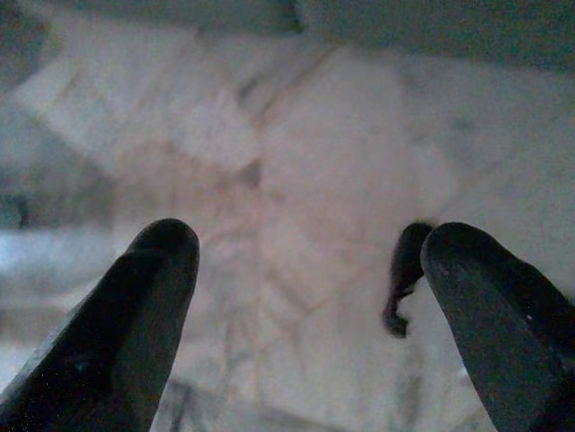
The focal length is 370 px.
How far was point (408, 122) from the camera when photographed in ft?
2.050

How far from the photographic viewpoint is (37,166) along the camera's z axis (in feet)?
2.796

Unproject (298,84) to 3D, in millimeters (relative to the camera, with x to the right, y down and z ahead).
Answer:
(16, -237, 673)

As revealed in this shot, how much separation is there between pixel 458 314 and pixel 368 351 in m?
0.609

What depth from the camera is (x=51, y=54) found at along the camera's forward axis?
849mm

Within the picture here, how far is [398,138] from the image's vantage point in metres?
0.629

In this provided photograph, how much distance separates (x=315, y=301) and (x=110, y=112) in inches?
23.15

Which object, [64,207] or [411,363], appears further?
[64,207]

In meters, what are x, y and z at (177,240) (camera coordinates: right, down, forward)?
(-0.028, 0.007, 0.092)

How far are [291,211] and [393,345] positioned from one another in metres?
0.295

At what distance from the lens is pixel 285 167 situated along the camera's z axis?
679 mm

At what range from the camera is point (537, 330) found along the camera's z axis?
0.205ft

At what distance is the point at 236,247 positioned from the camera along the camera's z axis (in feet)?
2.308

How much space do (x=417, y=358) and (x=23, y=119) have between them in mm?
998

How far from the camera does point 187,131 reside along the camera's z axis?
730 millimetres

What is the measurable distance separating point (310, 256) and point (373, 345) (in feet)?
0.623

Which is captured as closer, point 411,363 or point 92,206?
point 411,363

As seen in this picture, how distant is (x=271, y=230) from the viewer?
0.686 m

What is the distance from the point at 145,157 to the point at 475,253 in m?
0.765

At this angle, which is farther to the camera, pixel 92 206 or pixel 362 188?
pixel 92 206

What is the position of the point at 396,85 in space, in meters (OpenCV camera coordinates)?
(0.183, -0.221, 0.630)
